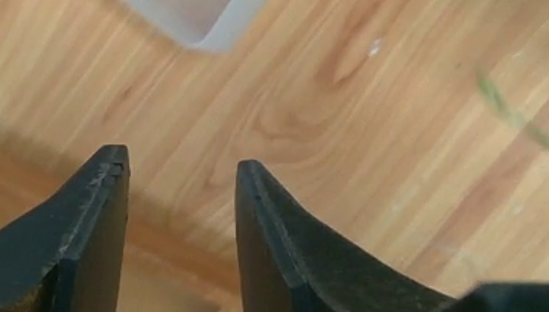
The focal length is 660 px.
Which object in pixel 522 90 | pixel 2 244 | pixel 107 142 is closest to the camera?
pixel 2 244

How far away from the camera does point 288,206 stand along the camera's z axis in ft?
0.374

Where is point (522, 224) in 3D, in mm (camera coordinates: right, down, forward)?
(117, 32, 338)

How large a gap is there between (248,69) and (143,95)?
6.0 centimetres

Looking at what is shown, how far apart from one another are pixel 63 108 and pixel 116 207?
257 mm

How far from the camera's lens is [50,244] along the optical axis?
0.293ft

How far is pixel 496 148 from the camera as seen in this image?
0.337 metres

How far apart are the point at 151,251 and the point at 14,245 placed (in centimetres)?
23.7

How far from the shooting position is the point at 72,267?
0.082 meters

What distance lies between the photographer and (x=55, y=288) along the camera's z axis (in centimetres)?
7.4

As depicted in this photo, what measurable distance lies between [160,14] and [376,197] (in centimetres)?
14.3

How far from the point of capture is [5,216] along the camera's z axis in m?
0.369

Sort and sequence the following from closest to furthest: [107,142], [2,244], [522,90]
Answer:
1. [2,244]
2. [522,90]
3. [107,142]

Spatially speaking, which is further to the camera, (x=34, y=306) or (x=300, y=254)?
(x=300, y=254)

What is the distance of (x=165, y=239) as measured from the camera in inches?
13.62

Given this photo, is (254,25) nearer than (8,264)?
No

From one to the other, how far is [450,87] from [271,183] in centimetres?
23.1

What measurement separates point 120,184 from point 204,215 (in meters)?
0.229

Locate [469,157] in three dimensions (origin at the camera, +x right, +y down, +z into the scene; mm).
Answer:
(93, 0, 338)

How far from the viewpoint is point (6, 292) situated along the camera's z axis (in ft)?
0.227

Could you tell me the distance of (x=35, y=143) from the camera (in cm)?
36.6

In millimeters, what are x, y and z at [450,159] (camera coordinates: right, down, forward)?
(85, 0, 340)

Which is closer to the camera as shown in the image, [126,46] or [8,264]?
[8,264]
